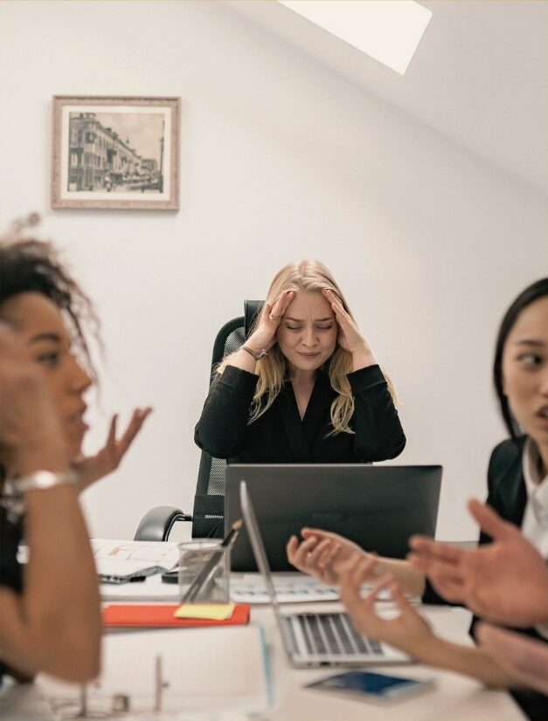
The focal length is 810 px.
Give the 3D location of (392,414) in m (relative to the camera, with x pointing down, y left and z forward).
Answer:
(0.14, -0.31, 2.11)

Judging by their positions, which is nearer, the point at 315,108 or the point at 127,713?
the point at 127,713

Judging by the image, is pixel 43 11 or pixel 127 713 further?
pixel 43 11

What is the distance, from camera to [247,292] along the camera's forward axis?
3043 millimetres

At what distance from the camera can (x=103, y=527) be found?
3037 mm

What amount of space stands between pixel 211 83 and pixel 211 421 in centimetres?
154

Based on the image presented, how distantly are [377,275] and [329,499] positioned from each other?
1731 millimetres

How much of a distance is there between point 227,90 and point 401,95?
2.14 feet

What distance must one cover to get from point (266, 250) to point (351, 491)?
1.74 metres

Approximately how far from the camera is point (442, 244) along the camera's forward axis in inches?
119

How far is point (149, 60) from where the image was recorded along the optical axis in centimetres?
304

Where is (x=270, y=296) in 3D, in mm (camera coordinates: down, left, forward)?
(-178, 10, 2232)

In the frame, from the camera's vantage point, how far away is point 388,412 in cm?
210

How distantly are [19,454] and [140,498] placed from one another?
7.62ft

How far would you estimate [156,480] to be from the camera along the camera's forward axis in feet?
9.98

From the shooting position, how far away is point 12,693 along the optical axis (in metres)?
0.97

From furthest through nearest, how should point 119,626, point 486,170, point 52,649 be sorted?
point 486,170 → point 119,626 → point 52,649

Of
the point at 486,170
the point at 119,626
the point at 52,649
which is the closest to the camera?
the point at 52,649

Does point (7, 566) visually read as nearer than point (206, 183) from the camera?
Yes

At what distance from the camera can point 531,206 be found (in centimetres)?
298

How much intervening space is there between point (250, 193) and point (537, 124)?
107 centimetres

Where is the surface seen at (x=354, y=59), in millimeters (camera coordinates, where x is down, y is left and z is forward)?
(-1065, -284, 2852)

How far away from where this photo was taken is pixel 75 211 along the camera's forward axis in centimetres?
305
